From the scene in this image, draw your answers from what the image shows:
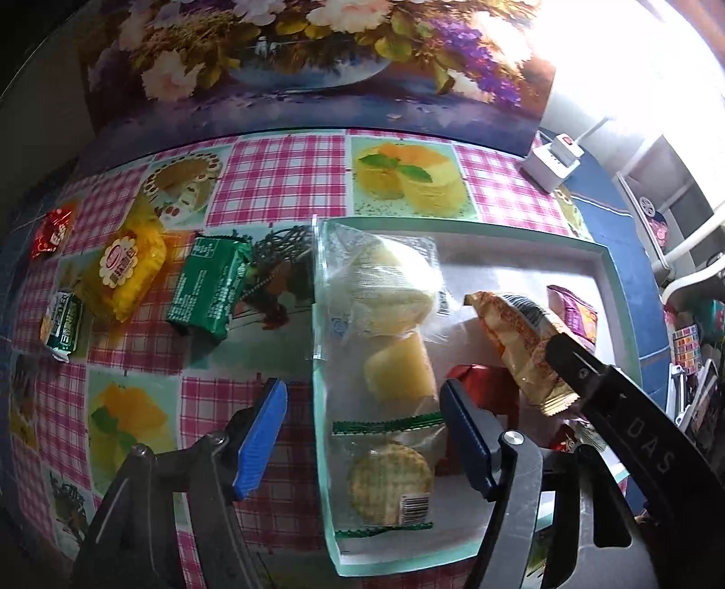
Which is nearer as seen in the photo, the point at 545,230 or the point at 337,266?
the point at 337,266

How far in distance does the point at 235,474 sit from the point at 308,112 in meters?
0.32

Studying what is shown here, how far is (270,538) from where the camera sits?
0.13 meters

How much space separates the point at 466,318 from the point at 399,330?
63mm

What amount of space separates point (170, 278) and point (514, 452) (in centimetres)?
24.8

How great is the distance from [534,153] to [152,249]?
1.303 ft

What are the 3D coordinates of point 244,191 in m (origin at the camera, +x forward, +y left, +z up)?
(0.221, 0.107, 0.109)

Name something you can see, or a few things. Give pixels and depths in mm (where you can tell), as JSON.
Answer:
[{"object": "yellow pack", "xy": [127, 272], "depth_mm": 153}, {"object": "clear-wrapped bun", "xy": [381, 286]}, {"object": "small red pack", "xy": [52, 231]}, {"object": "yellow pudding cup", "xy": [399, 369], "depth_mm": 147}, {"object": "round cracker pack", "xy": [390, 480], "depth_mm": 135}, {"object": "small green-white pack", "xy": [61, 324]}]

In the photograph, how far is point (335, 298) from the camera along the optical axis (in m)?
0.15

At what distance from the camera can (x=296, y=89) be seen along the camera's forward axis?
0.708ft

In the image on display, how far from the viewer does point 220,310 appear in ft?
0.53

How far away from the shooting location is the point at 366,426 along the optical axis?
0.512 ft

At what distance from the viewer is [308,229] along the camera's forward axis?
21.1cm

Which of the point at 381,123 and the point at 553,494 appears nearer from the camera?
the point at 553,494

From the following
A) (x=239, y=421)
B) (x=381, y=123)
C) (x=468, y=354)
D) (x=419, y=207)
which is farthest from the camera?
(x=381, y=123)

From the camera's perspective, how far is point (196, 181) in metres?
0.22

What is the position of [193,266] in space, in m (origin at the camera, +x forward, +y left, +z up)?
(0.168, 0.118, 0.032)

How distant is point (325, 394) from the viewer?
0.537ft
